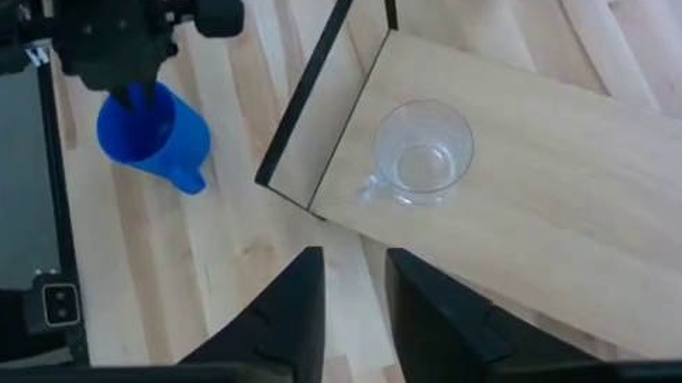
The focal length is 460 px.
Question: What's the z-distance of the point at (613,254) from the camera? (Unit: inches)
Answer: roughly 15.1 in

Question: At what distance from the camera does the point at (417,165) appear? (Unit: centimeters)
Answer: roughly 42.3 cm

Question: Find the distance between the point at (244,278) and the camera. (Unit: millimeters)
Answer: roughly 471 mm

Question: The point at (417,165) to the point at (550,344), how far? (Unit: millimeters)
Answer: roughly 362 mm

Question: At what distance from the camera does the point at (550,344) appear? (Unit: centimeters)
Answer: roughly 6.6 cm

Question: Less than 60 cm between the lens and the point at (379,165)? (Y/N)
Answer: Y

